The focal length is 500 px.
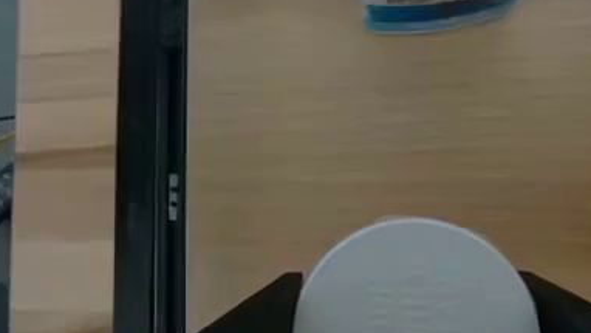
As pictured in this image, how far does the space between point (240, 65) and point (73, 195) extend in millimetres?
228

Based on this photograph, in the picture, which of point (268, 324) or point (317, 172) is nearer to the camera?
point (268, 324)

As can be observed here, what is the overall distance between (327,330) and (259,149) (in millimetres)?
88

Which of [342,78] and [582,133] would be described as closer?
[582,133]

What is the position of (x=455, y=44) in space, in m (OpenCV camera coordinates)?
(0.051, -0.038, 0.156)

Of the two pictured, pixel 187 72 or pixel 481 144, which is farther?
pixel 187 72

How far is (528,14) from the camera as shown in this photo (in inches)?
5.93

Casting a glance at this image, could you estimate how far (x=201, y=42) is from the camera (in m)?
0.179

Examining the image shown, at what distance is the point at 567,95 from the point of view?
0.476 ft

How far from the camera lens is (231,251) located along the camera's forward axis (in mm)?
169

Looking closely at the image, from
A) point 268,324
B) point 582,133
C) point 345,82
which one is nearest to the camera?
point 268,324

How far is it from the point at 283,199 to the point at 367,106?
4.1cm

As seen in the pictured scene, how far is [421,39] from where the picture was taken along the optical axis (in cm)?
15.9

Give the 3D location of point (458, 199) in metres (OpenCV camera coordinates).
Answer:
(0.051, 0.010, 0.151)

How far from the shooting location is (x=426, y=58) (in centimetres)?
15.8

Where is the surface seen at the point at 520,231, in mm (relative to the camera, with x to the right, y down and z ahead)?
(69, 20, 145)

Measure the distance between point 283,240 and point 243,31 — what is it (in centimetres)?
7.1

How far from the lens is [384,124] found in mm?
160

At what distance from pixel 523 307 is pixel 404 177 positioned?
75 mm

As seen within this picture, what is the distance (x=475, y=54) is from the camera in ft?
0.505

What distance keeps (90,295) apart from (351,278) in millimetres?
295

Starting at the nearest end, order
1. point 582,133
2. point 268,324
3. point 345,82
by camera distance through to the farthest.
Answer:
point 268,324
point 582,133
point 345,82

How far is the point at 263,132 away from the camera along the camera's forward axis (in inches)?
6.70
